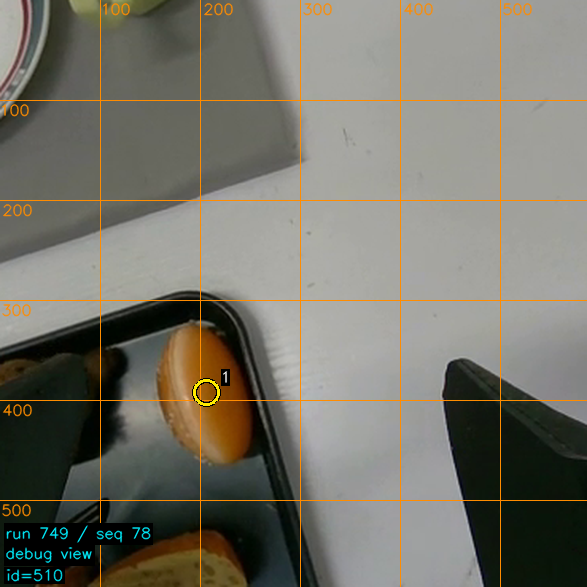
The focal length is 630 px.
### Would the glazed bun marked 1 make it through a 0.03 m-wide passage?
No.

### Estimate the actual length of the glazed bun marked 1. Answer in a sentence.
A ruler laid along the glazed bun marked 1 would read about 0.082 m.

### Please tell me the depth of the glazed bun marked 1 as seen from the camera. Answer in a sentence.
The glazed bun marked 1 appears at a camera distance of 0.352 m.

